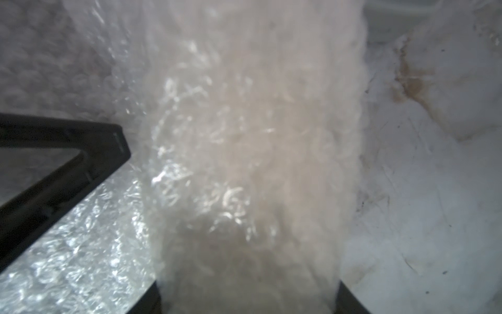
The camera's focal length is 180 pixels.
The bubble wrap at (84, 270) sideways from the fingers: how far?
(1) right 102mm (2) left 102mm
(2) left 102mm
